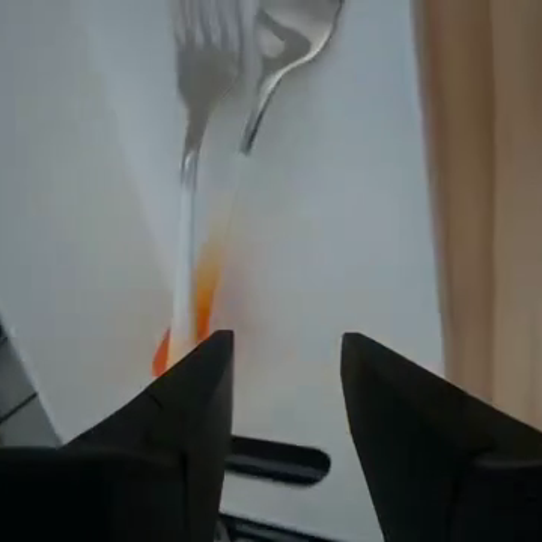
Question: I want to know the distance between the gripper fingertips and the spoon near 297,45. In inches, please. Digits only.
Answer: 4

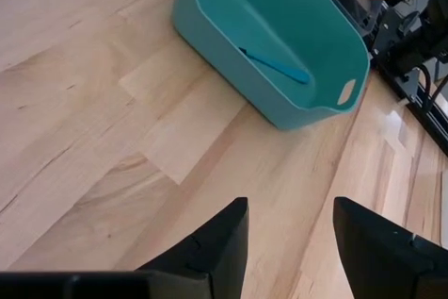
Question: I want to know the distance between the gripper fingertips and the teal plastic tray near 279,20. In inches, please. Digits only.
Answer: 13

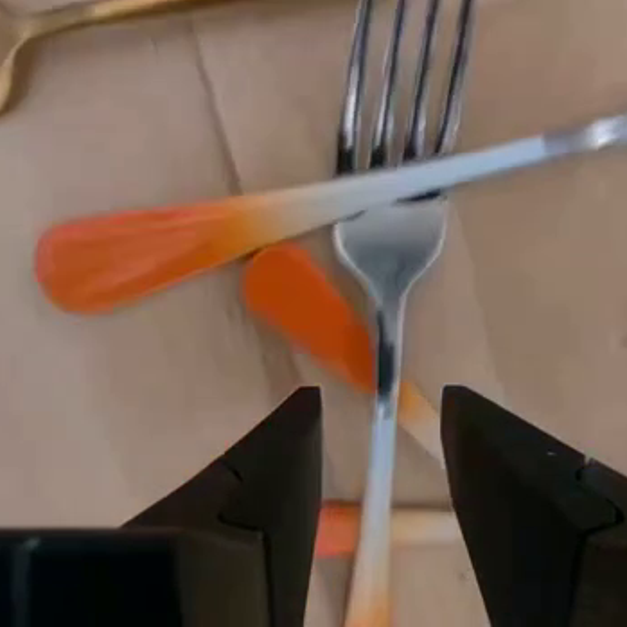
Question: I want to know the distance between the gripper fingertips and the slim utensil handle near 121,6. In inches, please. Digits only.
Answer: 4

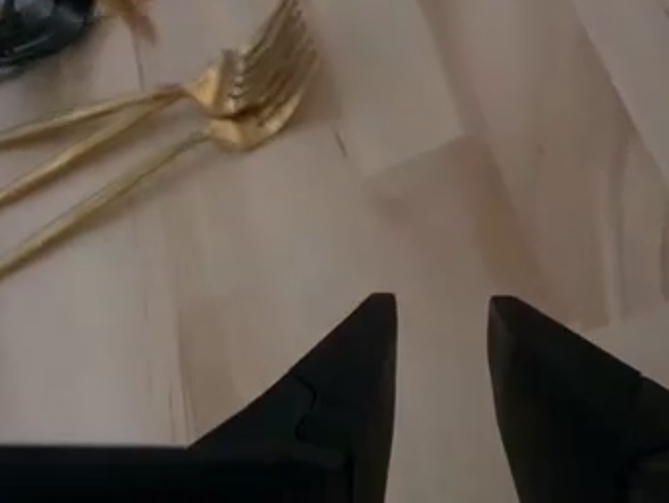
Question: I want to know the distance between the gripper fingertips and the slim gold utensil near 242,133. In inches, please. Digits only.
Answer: 7

